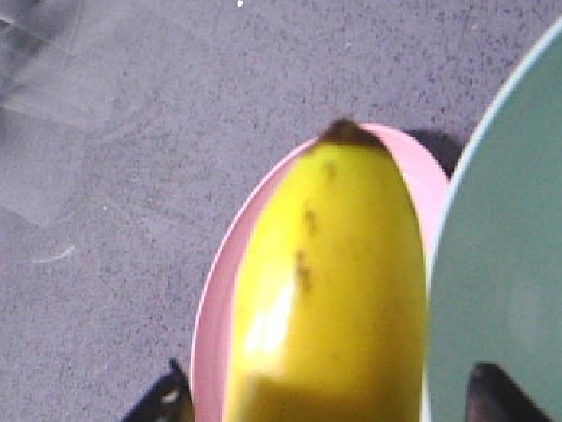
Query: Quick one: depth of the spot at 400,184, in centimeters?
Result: 12.7 cm.
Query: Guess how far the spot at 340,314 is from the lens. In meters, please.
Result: 0.116 m.
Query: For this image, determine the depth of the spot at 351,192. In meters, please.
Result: 0.122 m.
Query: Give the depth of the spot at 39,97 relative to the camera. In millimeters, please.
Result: 992 mm.
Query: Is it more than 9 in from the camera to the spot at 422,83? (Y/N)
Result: Y.
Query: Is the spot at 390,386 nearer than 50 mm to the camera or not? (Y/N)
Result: N.
